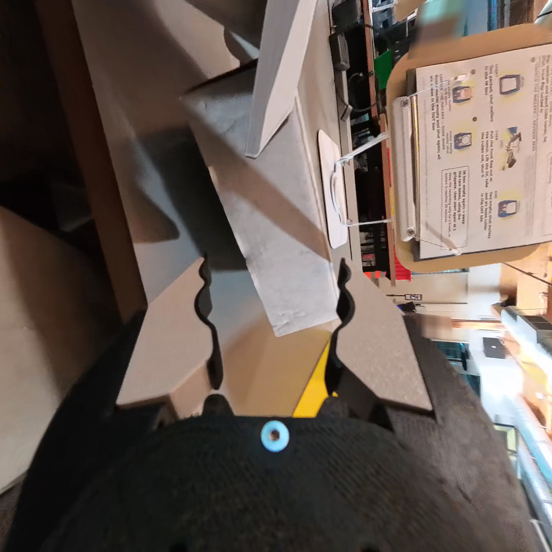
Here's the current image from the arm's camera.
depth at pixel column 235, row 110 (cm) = 11
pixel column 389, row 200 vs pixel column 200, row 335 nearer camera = pixel column 200, row 335
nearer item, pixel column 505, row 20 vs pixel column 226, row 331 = pixel column 226, row 331
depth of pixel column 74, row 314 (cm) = 17
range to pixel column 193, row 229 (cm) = 17
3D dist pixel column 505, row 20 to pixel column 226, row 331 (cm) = 749
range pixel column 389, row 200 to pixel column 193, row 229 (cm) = 180
